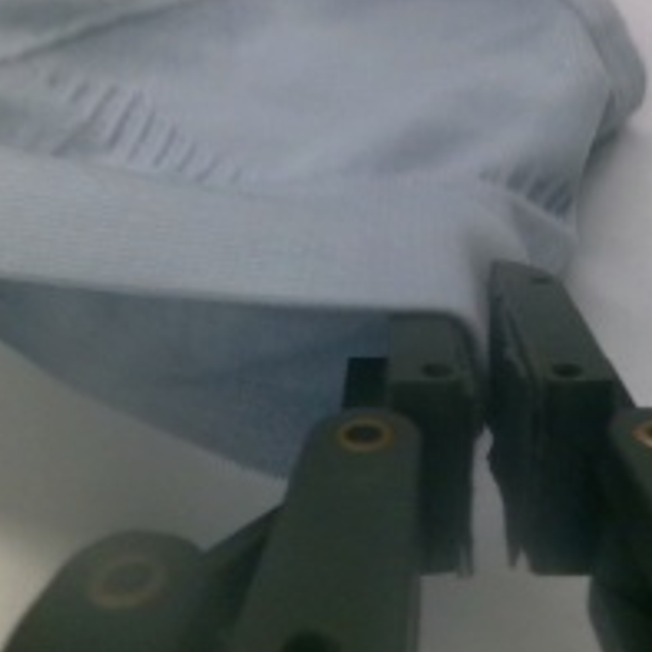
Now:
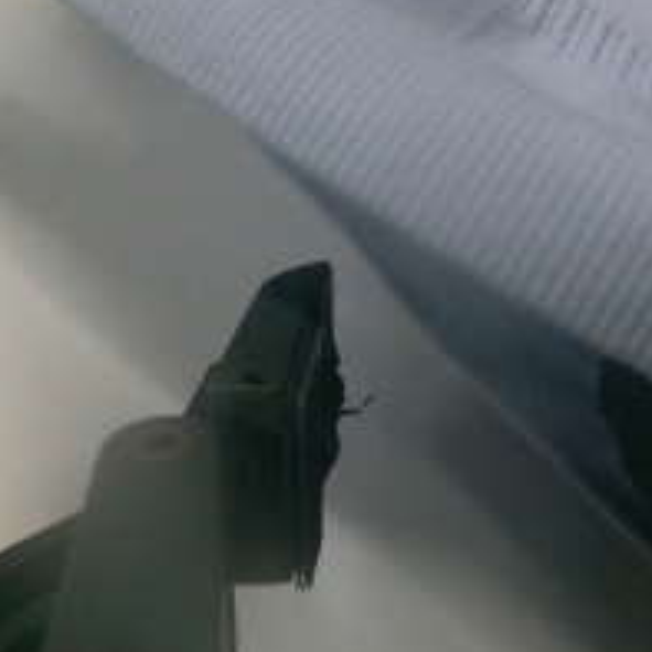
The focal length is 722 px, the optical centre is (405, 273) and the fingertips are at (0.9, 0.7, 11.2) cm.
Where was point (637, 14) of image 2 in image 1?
[196, 118]
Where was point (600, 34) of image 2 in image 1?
[165, 140]
